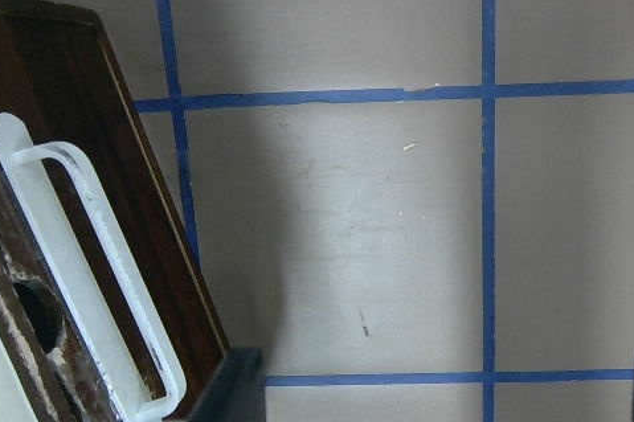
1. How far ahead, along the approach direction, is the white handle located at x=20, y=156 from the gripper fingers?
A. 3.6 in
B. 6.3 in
B
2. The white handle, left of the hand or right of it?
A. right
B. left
B
